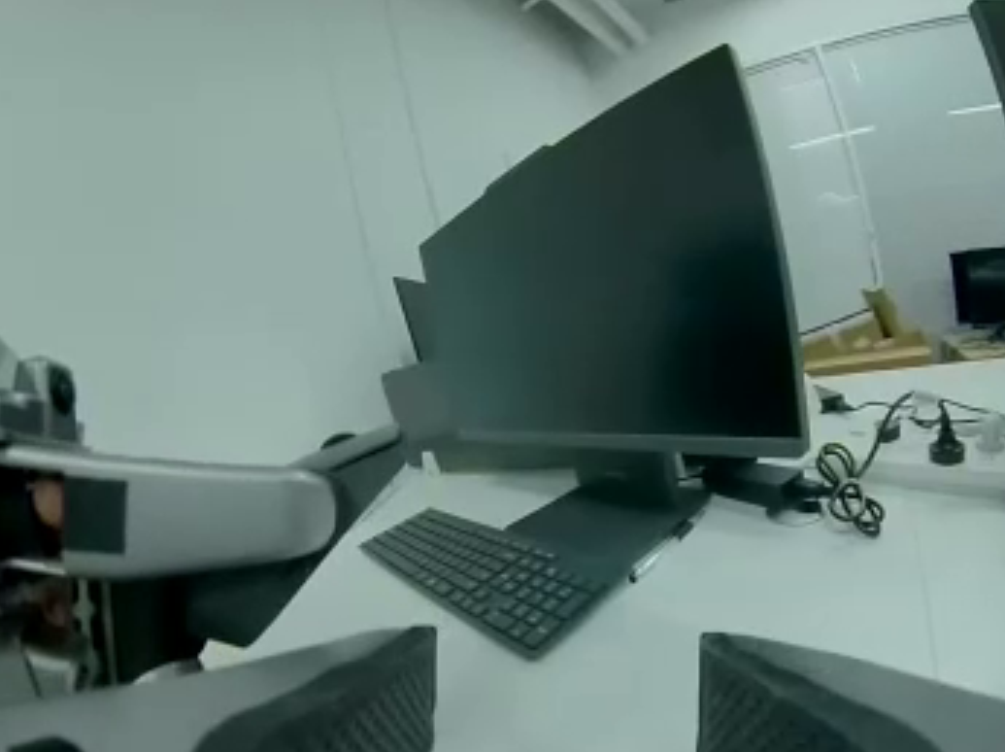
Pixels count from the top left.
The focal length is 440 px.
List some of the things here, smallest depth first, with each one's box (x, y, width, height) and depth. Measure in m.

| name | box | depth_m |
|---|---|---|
| black computer monitor | [422, 47, 385, 431] | 0.395 |
| black power cable | [816, 428, 70, 111] | 0.400 |
| black keyboard | [361, 510, 248, 149] | 0.431 |
| black computer monitor | [393, 277, 41, 84] | 0.987 |
| cardboard box | [801, 289, 134, 87] | 2.015 |

